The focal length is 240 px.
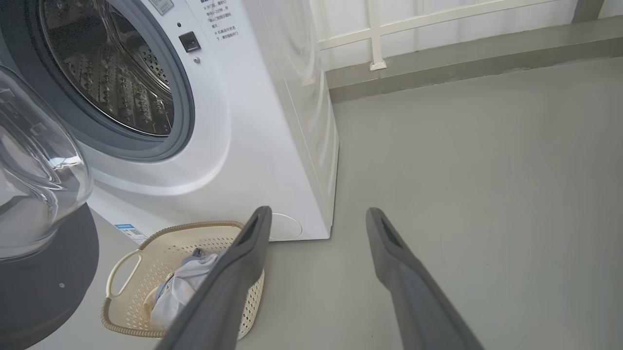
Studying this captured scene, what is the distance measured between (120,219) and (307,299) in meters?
0.506

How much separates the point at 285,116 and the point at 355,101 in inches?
30.34

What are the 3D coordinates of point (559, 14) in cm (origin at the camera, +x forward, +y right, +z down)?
(91.9, 100.9, -64.7)

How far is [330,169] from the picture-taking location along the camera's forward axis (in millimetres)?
625

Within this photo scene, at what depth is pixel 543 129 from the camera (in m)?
0.632

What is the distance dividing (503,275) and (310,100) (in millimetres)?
468

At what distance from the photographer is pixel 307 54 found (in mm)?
492

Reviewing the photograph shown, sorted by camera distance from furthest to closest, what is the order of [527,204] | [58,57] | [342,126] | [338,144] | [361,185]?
[342,126], [338,144], [361,185], [527,204], [58,57]

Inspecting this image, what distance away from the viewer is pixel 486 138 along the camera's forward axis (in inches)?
26.23

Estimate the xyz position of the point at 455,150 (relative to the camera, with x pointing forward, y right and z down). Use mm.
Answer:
(666, 398, -64)

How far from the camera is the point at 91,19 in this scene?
49.9 centimetres

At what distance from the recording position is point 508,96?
2.570 ft

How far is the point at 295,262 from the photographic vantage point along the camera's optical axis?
1.774 ft

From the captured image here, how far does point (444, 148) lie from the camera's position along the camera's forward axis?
684 mm

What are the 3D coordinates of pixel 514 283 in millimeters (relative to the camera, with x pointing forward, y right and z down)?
(393, 339, 183)

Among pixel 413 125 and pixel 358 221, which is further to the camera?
pixel 413 125

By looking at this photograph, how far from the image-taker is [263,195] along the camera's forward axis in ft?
1.518

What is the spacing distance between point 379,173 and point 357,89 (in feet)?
1.613

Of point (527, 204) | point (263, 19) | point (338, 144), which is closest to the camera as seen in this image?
point (263, 19)

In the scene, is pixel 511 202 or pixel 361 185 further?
pixel 361 185

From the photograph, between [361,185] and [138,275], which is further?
[361,185]

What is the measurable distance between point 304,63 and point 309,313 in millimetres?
468

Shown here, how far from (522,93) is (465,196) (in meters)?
0.521
